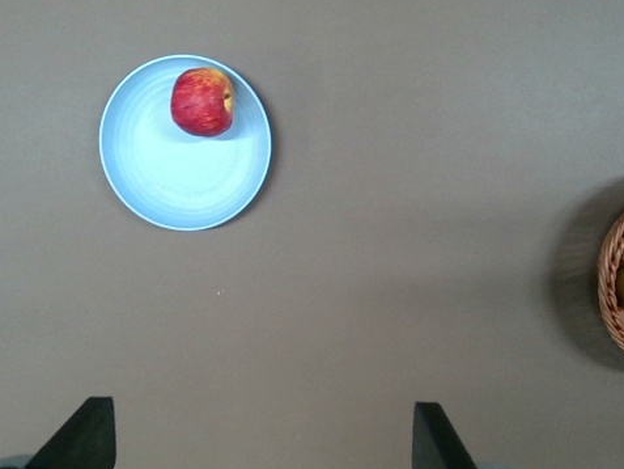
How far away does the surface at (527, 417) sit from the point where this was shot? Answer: Roughly 0.652 m.
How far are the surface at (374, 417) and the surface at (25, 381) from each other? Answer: They're about 0.455 m apart.
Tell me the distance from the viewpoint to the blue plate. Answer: It's about 0.599 m away.
